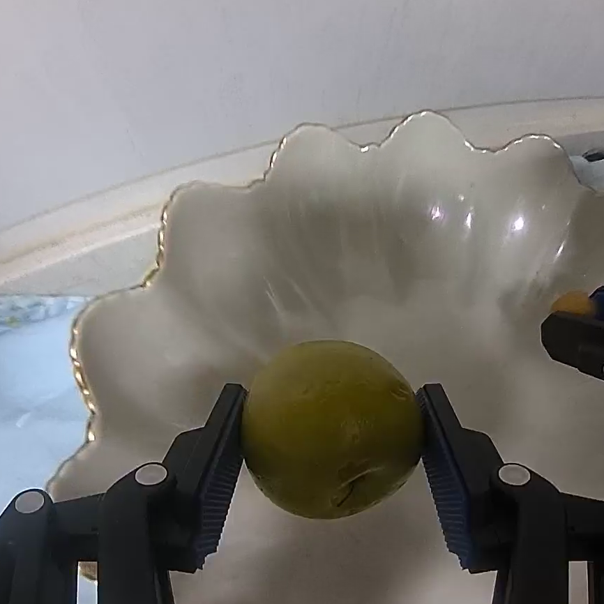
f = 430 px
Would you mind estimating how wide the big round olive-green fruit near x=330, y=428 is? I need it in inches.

1.7in

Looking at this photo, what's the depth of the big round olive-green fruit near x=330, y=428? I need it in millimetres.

89mm

